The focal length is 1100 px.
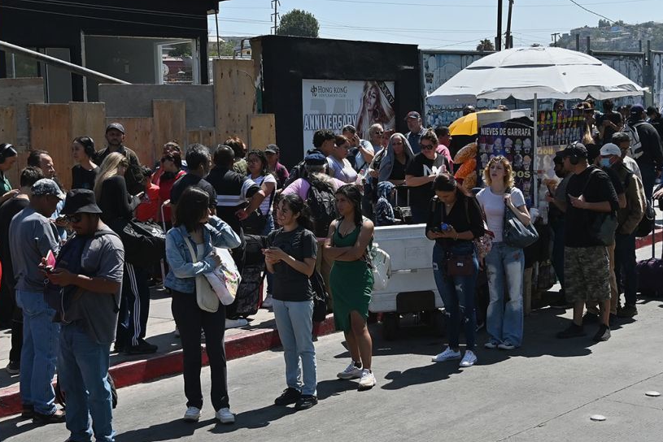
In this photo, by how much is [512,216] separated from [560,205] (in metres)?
0.88

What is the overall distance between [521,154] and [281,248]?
497 centimetres

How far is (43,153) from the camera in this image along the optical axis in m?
10.7

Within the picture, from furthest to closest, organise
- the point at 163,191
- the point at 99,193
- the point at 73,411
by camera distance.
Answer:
the point at 163,191 > the point at 99,193 > the point at 73,411

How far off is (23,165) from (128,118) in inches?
82.6

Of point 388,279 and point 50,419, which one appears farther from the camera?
point 388,279

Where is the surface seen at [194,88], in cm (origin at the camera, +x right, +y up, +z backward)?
(-214, 207, -1721)

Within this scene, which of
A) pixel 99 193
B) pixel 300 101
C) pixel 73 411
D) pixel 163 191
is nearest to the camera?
pixel 73 411

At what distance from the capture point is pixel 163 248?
9728 millimetres

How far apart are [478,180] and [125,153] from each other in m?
4.15

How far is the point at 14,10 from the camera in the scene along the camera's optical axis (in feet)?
78.7

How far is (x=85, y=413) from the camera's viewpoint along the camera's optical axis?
25.0 ft

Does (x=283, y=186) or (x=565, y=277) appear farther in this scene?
(x=283, y=186)

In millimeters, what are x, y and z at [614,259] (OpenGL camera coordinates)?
(3009, -412, -11763)

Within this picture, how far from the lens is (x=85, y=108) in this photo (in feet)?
48.1

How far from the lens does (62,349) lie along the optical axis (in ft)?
24.6

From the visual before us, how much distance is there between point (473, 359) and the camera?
9.98 metres

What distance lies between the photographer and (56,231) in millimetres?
8768

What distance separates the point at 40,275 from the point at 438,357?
3774 mm

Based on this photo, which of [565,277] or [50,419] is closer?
[50,419]

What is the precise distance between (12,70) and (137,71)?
4.74 metres

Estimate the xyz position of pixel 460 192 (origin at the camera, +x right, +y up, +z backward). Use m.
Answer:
(1.15, 0.25, -9.88)

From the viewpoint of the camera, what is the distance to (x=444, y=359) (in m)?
10.1
